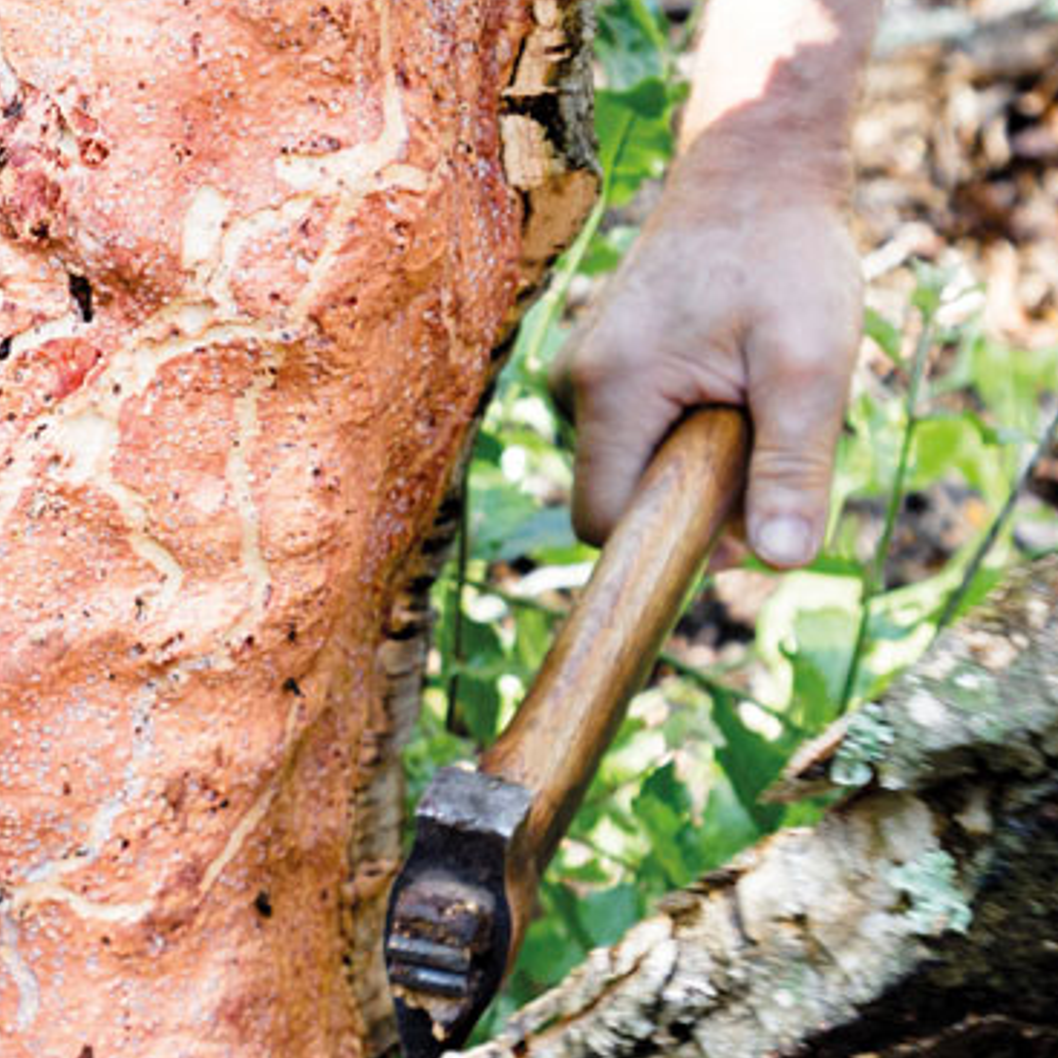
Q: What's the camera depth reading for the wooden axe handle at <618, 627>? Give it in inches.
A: 25.7
